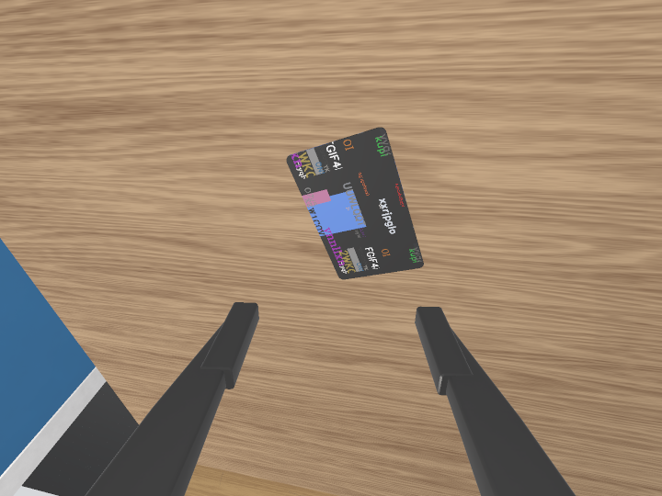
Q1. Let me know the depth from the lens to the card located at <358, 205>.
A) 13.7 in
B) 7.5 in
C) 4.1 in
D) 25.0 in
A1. B) 7.5 in

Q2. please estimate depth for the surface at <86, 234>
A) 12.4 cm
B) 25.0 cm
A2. B) 25.0 cm

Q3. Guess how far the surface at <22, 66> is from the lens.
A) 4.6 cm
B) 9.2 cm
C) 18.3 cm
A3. C) 18.3 cm

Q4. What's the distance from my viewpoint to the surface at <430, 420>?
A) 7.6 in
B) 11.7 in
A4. B) 11.7 in

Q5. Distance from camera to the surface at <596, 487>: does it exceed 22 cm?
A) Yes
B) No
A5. A) Yes

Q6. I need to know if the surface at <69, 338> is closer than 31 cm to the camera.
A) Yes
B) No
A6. B) No

